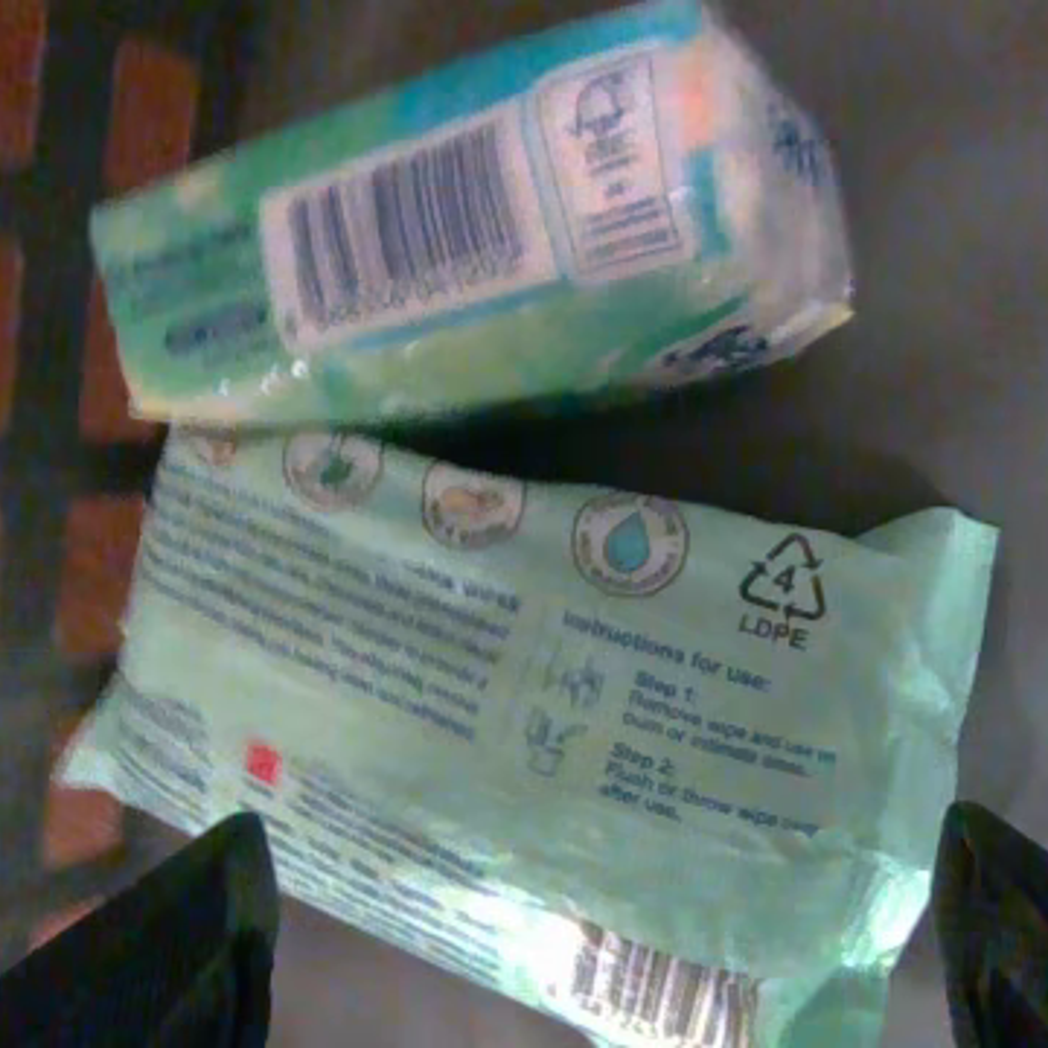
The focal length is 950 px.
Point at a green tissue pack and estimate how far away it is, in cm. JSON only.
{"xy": [572, 708], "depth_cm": 10.6}
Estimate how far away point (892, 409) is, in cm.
12.0
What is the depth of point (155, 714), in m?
0.132
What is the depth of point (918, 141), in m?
0.115
